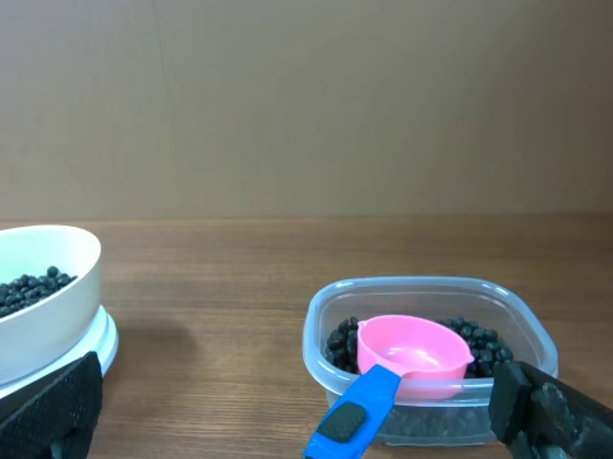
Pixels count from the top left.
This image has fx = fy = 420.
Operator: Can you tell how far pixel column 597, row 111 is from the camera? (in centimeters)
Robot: 55.1 cm from the camera.
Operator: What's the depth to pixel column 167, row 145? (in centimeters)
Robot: The camera is 60.2 cm from pixel column 167, row 145.
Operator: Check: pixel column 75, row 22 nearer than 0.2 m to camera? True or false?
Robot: false
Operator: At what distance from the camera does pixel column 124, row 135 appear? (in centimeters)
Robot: 59.8 cm or so.
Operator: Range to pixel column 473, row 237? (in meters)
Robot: Estimated at 0.556 m.
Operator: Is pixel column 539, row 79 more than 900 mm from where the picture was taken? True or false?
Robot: false
